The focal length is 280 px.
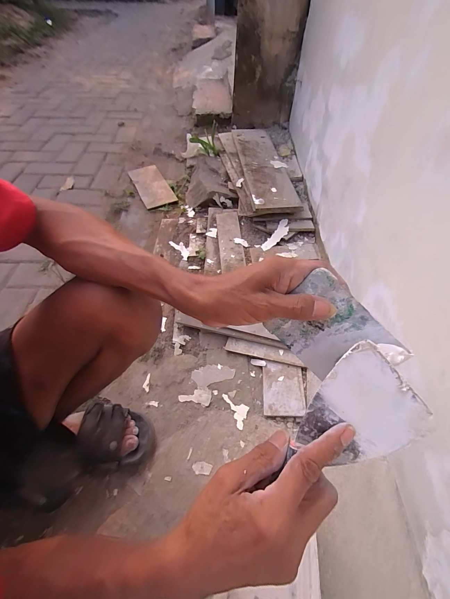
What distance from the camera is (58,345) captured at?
0.341 meters

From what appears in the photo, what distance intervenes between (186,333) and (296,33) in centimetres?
125.0

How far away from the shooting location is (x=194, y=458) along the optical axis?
525 millimetres

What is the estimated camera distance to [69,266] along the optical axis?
0.311 m

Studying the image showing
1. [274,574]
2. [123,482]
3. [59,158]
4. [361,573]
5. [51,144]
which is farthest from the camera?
[51,144]

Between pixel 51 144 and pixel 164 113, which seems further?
pixel 164 113

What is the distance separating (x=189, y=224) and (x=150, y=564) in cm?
94.7

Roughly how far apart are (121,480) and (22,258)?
791mm

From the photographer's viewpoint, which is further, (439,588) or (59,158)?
(59,158)

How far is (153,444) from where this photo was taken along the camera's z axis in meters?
0.550

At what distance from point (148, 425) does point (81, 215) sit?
0.440 m

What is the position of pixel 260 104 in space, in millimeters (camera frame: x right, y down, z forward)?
(169, -919, 1295)

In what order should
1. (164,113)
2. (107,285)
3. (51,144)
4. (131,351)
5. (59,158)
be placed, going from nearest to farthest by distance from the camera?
(107,285) < (131,351) < (59,158) < (51,144) < (164,113)

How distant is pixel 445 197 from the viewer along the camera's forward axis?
1.276 feet

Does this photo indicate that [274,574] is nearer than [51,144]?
Yes

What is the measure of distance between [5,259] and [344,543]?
3.820 feet

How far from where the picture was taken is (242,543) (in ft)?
0.604

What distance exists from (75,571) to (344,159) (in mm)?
884

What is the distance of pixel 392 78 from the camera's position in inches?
20.34

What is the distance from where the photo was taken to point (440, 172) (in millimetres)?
395

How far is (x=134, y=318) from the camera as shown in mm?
311

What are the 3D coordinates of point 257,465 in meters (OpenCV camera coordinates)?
(0.026, 0.131, 0.217)

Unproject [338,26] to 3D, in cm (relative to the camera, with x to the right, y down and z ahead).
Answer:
(36.1, -86.9, 87.5)
